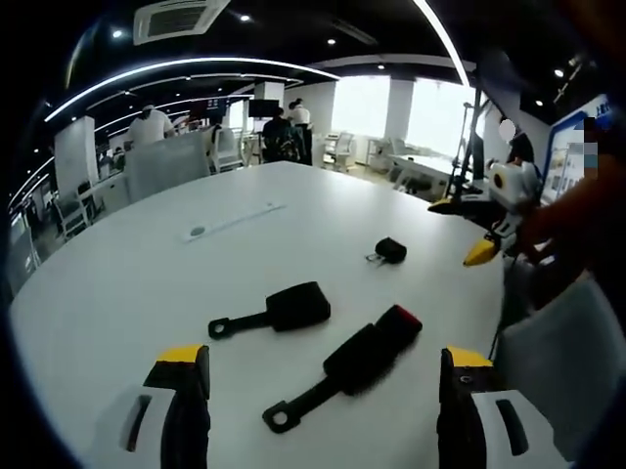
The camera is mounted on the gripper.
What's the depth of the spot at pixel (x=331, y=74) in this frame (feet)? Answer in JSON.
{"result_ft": 11.9}
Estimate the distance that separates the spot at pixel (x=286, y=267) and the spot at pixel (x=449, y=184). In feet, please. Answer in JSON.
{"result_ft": 5.3}
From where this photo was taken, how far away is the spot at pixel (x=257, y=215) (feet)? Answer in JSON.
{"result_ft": 1.6}
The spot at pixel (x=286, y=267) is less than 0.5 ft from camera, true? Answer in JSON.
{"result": false}
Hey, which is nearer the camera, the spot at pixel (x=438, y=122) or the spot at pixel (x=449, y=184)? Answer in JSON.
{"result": "spot at pixel (x=449, y=184)"}
